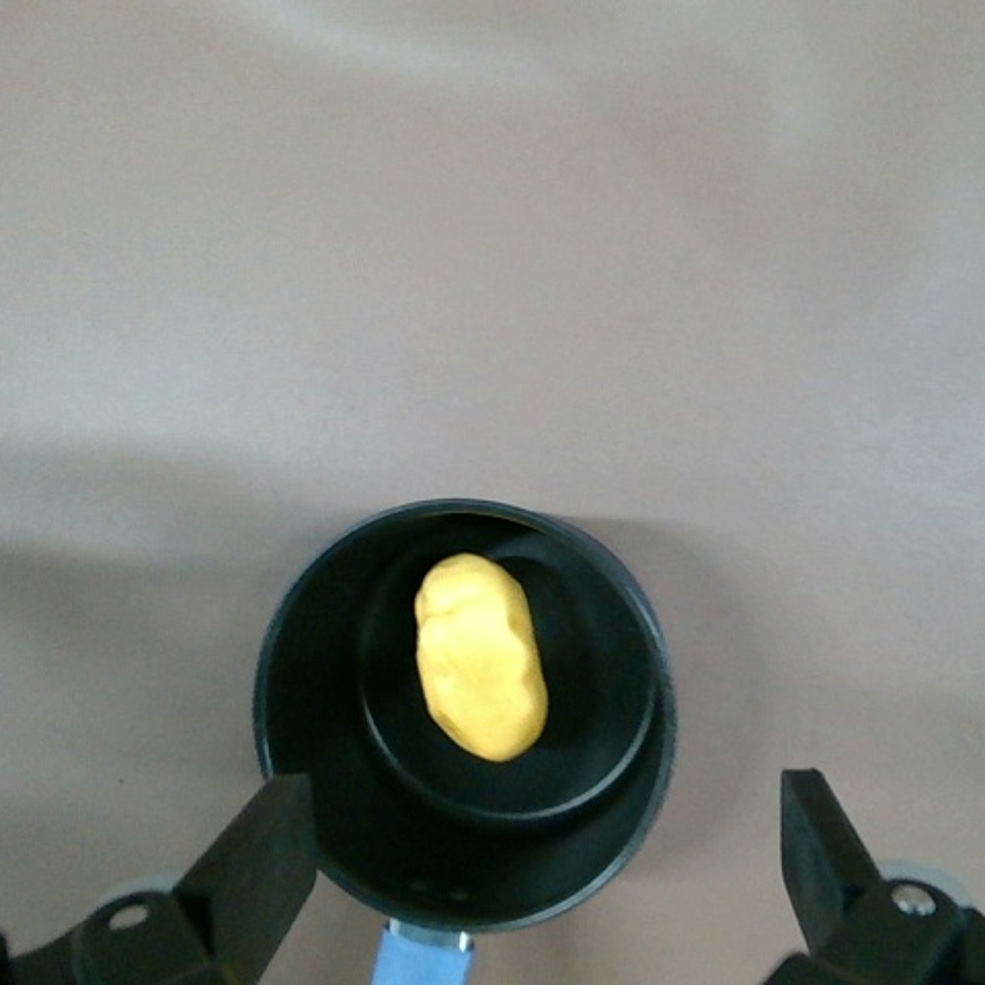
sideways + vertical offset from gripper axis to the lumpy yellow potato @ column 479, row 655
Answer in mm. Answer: 39 millimeters left / 28 millimeters down
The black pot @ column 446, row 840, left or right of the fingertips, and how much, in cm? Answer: 5.8 centimeters left
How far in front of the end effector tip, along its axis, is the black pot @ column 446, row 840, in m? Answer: 0.188 meters
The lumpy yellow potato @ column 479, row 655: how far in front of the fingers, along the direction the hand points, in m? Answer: 0.171 meters
